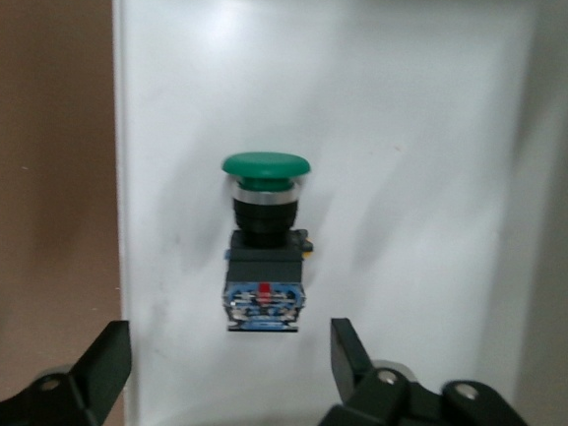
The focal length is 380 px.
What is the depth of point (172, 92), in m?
0.22
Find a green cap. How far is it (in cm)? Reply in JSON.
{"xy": [258, 170], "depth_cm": 19.0}
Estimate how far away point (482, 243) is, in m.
0.23
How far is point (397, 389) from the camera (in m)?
0.10
